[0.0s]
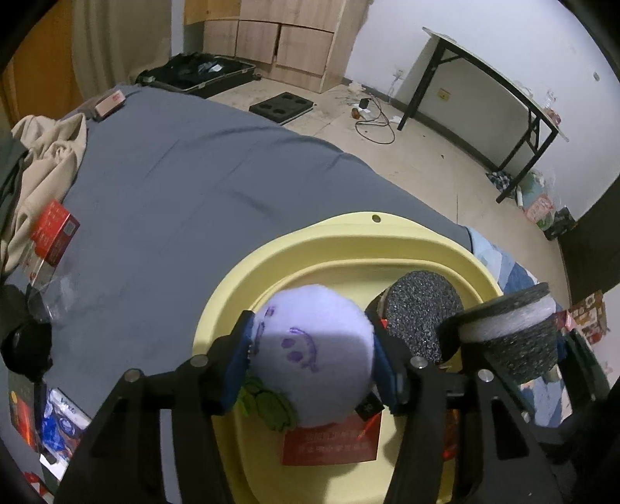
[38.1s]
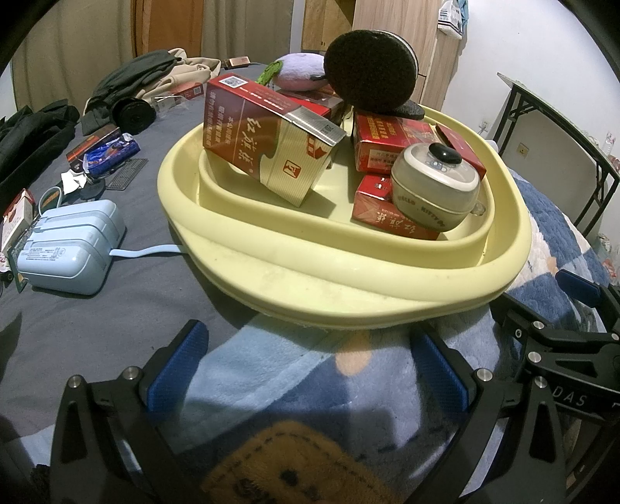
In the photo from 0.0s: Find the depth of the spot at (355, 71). 1.369 m
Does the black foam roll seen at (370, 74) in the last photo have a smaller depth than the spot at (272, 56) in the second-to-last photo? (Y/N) Y
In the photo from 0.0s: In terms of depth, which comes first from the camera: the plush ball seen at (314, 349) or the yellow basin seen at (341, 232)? the plush ball
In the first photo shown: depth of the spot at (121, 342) 0.128 m
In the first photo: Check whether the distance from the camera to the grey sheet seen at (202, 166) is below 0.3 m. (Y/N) Y
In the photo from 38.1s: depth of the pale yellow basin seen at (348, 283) 0.074 m
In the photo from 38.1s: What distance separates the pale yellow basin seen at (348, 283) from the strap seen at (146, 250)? 0.127 m
